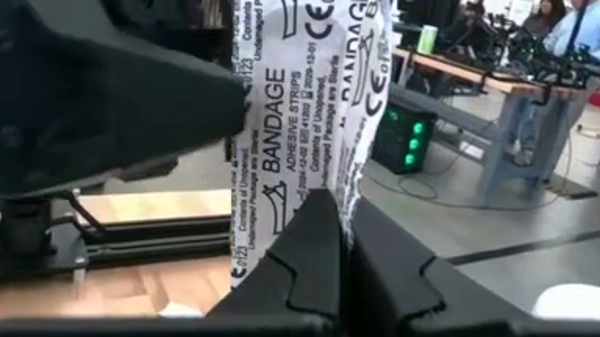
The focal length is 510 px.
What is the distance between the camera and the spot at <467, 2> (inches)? It's about 155.1 in away.
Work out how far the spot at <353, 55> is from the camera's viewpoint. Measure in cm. Maybe 9.8 cm.
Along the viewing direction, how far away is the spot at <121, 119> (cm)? Its depth is about 11.8 cm.
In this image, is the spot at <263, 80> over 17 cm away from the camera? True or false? false
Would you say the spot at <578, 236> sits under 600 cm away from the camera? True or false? true
